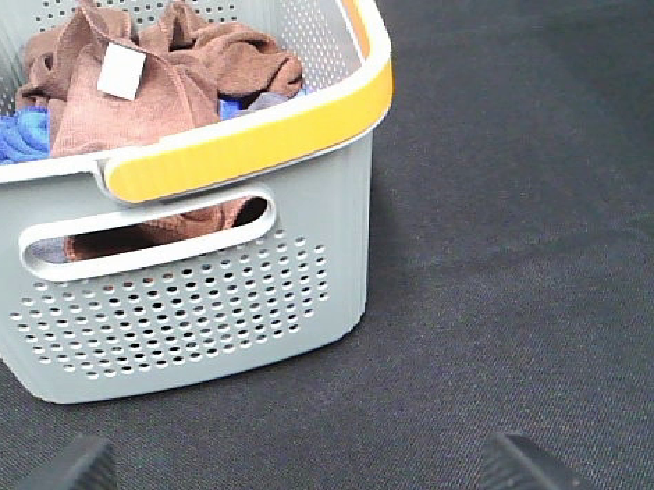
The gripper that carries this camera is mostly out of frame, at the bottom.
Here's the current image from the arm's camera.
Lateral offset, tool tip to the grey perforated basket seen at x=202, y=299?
Something like 4.7 cm to the left.
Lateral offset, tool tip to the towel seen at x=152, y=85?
Something like 9.7 cm to the left.
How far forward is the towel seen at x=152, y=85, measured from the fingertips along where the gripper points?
Around 42.0 cm to go.
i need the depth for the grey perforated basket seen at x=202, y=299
37.4 cm.
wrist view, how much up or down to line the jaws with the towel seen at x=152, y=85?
Just 4.3 cm up.
